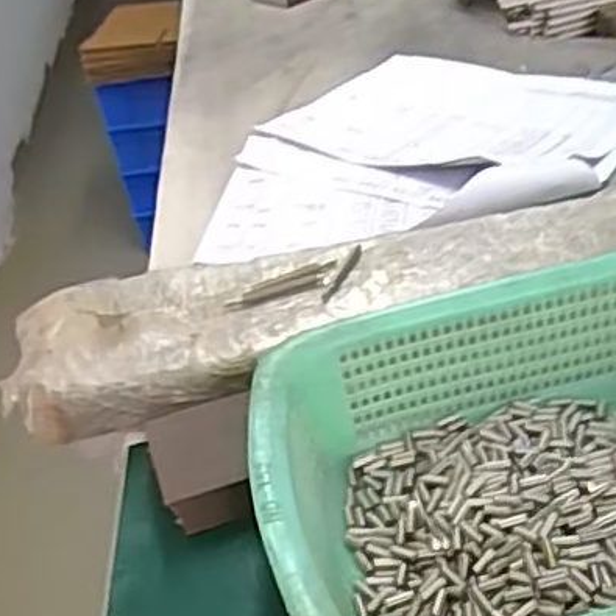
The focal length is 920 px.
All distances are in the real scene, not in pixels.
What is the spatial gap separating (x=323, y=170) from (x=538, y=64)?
29.5cm

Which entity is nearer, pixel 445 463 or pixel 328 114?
pixel 445 463

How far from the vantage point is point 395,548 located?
16.25 inches

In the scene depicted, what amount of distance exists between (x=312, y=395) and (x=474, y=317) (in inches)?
3.67

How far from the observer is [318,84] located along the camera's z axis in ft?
3.093

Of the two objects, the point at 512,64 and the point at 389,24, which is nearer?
the point at 512,64

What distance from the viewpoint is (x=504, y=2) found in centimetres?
101.5

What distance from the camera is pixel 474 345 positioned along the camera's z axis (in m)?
0.477

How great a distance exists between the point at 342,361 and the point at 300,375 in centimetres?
2.8

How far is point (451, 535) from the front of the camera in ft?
1.315

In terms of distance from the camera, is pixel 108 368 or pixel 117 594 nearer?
pixel 117 594

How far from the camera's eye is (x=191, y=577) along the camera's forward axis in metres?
0.439

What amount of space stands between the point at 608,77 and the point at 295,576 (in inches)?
27.11

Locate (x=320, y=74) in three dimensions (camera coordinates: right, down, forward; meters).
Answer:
(0.015, -0.234, 0.970)

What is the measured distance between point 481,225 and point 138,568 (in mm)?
303

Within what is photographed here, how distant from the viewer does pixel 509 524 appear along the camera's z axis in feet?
1.303

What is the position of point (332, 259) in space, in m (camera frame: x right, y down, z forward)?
(0.016, -0.030, 0.588)

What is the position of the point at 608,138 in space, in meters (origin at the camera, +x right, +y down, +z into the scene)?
(0.247, -0.139, 0.753)

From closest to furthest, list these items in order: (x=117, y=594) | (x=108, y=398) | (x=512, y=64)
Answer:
(x=117, y=594)
(x=108, y=398)
(x=512, y=64)

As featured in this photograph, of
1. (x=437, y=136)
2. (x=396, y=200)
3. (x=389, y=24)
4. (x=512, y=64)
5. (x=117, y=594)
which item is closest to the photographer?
(x=117, y=594)

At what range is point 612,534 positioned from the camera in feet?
1.288

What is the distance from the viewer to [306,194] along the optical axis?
74.9 cm

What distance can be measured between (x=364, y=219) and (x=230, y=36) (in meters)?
0.456
